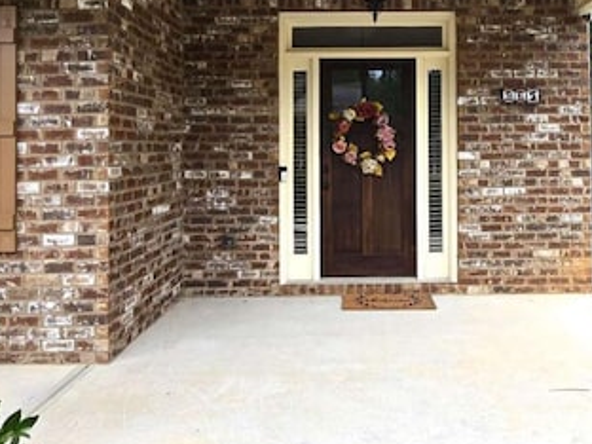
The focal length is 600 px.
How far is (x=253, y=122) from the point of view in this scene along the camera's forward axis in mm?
5250

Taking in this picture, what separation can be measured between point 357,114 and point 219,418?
121 inches

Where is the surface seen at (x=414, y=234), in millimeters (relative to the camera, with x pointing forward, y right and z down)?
(5409, 1079, 96)

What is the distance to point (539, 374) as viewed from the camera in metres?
3.42

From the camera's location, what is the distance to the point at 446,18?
5100mm

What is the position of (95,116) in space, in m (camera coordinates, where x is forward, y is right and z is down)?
(3.80, -1.23, -0.67)

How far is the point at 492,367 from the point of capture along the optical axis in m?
3.55

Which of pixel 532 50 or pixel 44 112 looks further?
pixel 532 50

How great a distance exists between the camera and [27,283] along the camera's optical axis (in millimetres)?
3932

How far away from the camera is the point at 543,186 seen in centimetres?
509

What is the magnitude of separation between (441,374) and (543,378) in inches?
22.1

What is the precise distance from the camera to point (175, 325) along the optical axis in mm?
4631

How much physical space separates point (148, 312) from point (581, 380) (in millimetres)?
2926

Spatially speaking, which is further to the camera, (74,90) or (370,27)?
(370,27)

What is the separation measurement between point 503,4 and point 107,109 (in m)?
3.40

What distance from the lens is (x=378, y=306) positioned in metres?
4.90

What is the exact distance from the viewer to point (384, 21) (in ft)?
17.0

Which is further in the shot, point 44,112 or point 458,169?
point 458,169

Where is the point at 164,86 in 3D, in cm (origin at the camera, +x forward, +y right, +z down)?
(475, -103, -108)

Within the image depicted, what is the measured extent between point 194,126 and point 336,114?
4.12 ft

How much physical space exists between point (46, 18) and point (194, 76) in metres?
1.62
